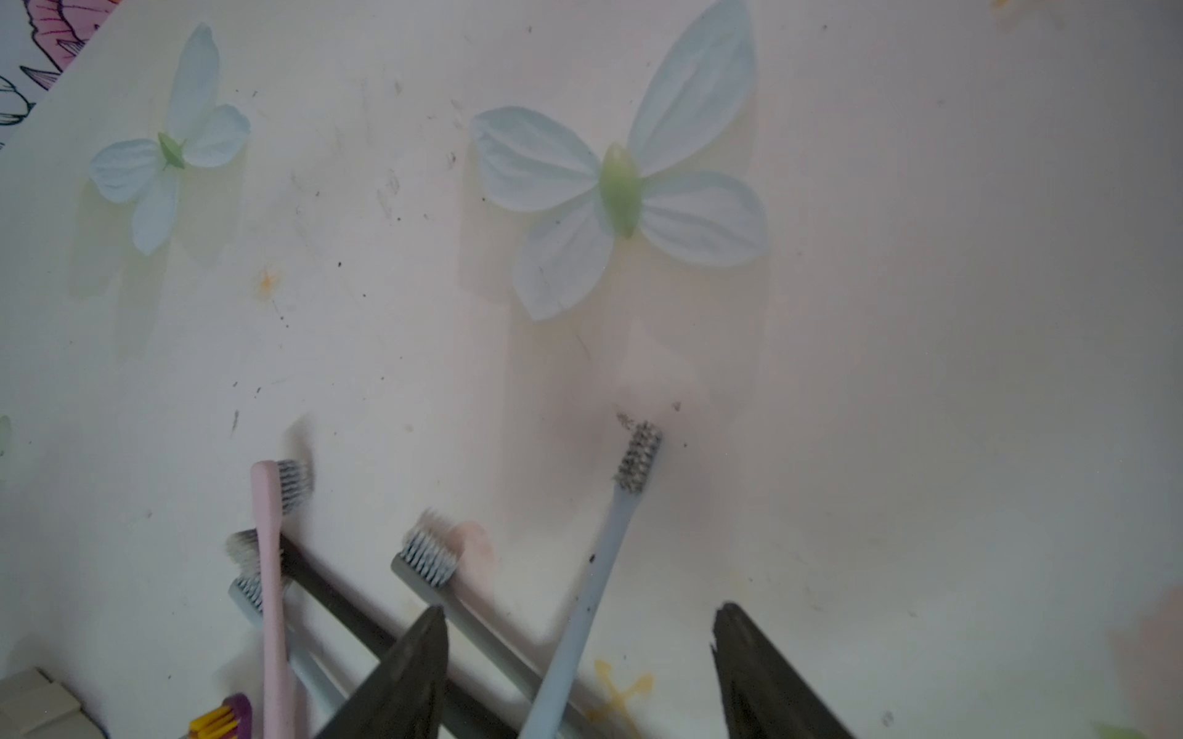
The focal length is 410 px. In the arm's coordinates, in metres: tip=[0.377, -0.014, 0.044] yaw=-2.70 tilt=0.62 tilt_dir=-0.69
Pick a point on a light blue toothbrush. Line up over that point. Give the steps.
Light blue toothbrush: pixel (601, 575)
Spot straight below the gripper: (619, 566)
Gap right in the picture ≈ -0.006 m
Gap up in the picture ≈ -0.004 m
Picture right, in the arm's axes = (cos(yaw), sin(yaw)) = (cos(-2.70), sin(-2.70)) = (-0.904, -0.427)
Picture up, in the arm's axes = (-sin(yaw), cos(yaw)) = (0.427, -0.904)
Move = gap right * picture right + gap up * picture up = -0.006 * (-0.904, -0.427) + (-0.004) * (0.427, -0.904) = (0.004, 0.006) m
Goal = tip + move = (0.377, -0.014) + (0.004, 0.006) = (0.381, -0.008) m
Distance to move = sqrt(0.004^2 + 0.006^2) = 0.007 m
Lined up before moving (within 0.02 m)? 0.007 < 0.02, so yes
